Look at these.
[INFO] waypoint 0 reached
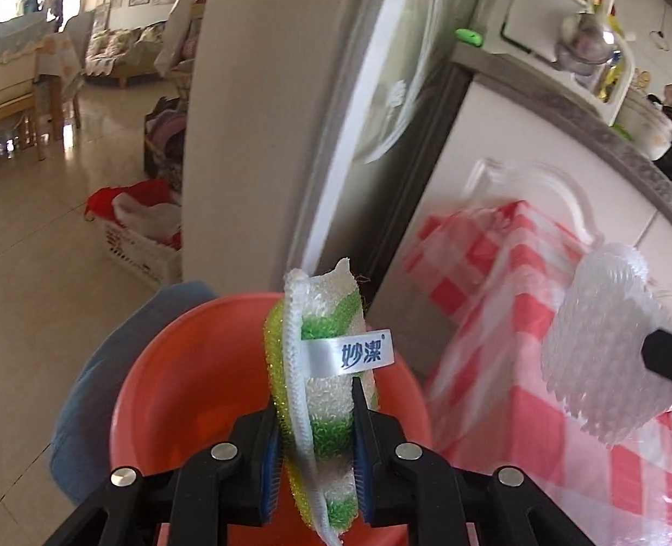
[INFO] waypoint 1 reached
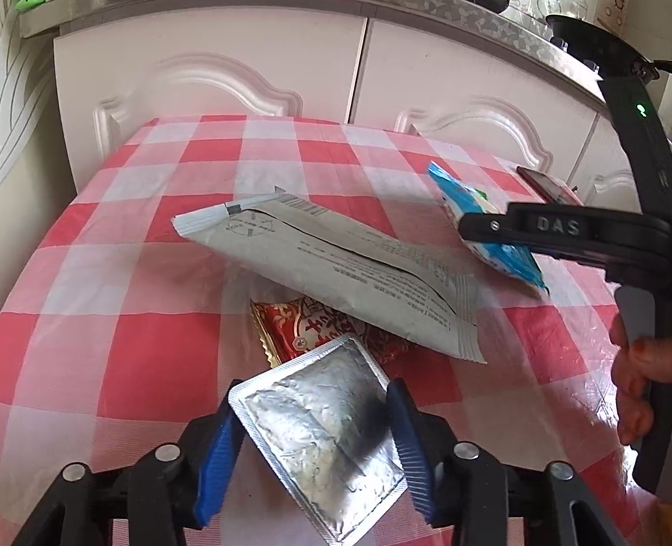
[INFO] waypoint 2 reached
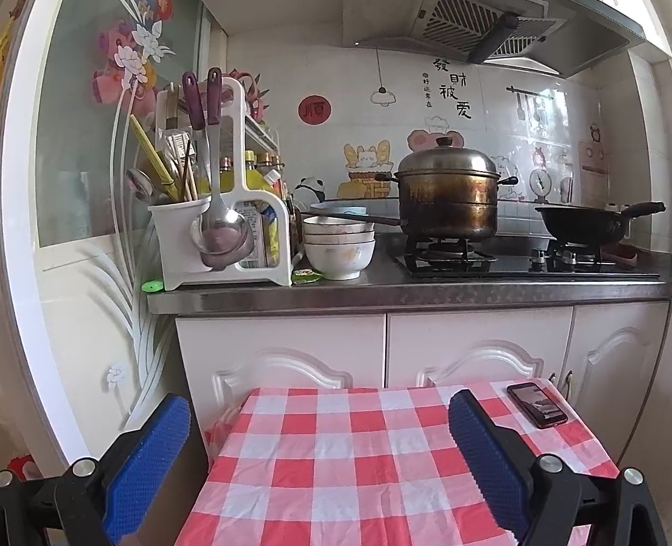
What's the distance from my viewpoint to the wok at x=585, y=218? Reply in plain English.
The depth of the wok at x=585, y=218 is 67.6 cm.
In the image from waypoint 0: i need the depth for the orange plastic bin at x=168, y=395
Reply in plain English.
The orange plastic bin at x=168, y=395 appears at a camera distance of 22.4 cm.
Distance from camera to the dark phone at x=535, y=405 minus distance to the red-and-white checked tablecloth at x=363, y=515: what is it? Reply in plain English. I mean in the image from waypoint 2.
Behind the red-and-white checked tablecloth at x=363, y=515, at a greater camera distance, sits the dark phone at x=535, y=405, by 16.7 cm.
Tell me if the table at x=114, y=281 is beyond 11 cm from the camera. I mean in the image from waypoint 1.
Yes
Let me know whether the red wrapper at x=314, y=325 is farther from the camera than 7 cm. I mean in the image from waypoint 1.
Yes
